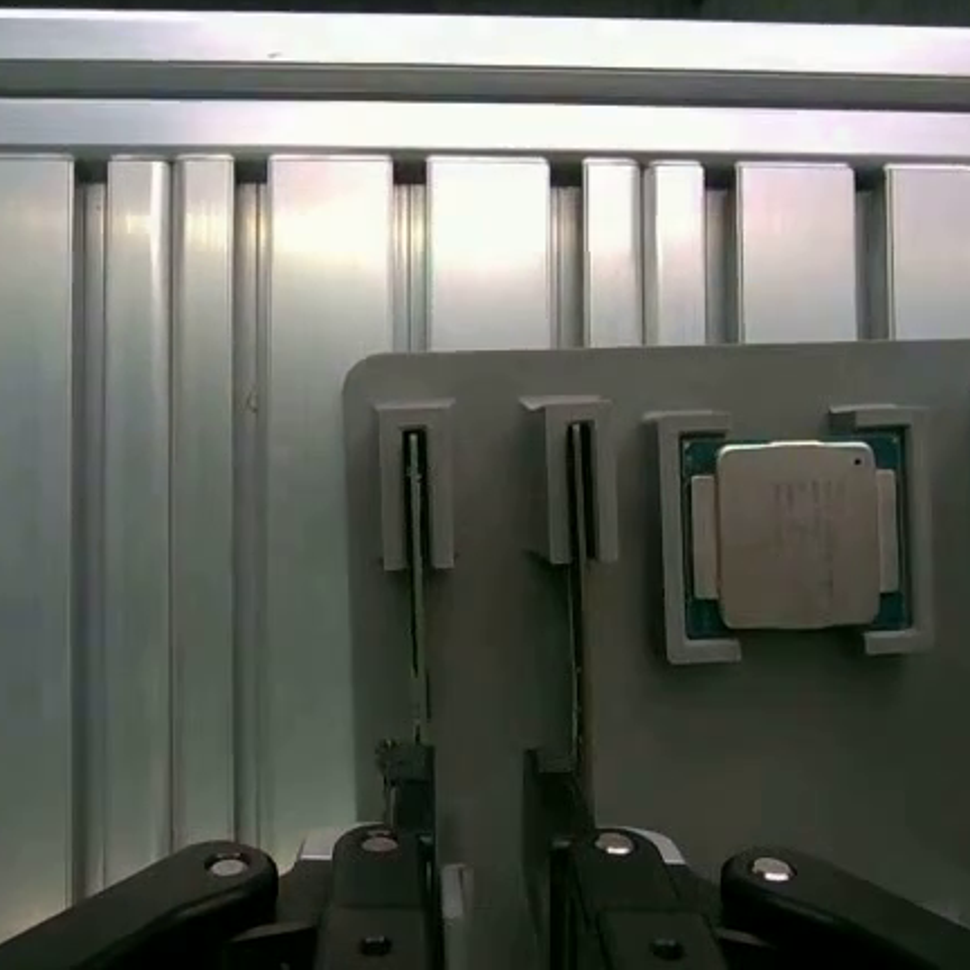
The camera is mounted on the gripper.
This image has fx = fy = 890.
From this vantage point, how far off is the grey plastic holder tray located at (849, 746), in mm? 216 millimeters
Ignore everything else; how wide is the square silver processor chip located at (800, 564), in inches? 1.5 inches
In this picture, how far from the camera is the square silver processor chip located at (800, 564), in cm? 20.3 centimeters
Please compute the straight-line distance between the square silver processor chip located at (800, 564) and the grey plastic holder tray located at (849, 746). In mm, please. 52 millimeters
